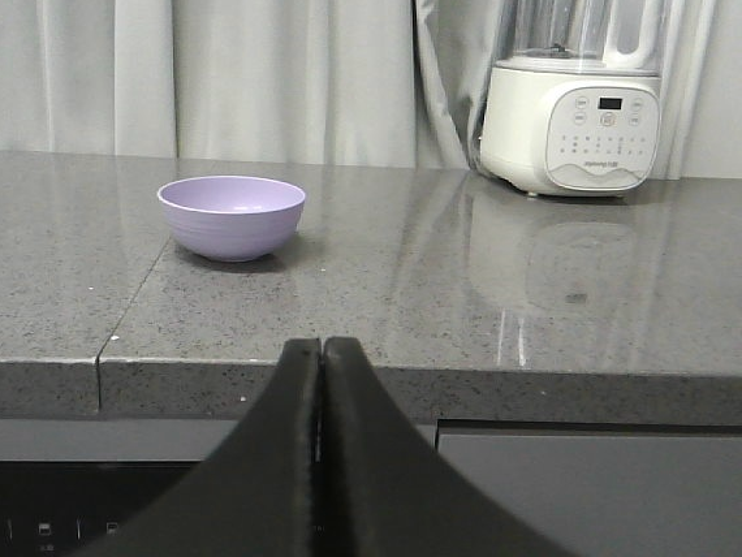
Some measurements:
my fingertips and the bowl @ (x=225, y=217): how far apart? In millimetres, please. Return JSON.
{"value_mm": 418}

